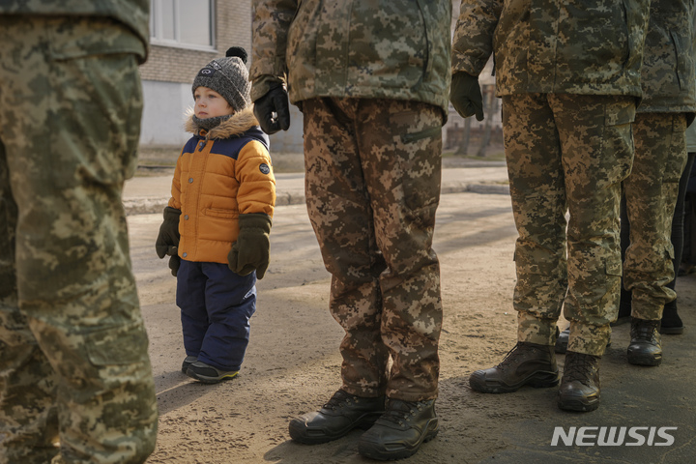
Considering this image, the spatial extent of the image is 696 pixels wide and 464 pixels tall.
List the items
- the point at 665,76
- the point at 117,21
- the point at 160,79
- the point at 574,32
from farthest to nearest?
the point at 160,79
the point at 665,76
the point at 574,32
the point at 117,21

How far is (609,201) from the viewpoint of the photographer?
9.05ft

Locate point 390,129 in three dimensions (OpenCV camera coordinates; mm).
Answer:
(133, -325, 2193)

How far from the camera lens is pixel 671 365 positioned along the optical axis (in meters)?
3.18

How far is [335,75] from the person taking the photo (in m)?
2.17

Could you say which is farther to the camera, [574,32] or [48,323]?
[574,32]

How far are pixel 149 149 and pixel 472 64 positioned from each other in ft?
54.5

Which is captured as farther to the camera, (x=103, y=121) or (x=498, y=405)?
(x=498, y=405)

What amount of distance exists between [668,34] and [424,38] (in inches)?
66.3

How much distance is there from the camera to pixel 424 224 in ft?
7.48

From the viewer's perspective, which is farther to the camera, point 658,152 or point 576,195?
point 658,152

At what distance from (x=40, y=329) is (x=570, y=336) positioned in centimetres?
210

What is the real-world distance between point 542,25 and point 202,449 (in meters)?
1.99

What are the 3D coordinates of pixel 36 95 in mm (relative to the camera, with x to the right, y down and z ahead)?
(-603, -265, 1347)

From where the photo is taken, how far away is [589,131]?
106 inches

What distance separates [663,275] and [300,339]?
72.2 inches

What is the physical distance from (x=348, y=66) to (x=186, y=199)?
3.77 feet

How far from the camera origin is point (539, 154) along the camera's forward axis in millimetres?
2836

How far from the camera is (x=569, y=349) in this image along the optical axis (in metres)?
2.83

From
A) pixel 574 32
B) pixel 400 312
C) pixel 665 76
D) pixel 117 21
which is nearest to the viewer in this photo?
pixel 117 21

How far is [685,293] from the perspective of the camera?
15.4 feet

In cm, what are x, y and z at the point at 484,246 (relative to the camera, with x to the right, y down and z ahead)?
(128, 13, 653)

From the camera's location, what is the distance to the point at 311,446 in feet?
7.57
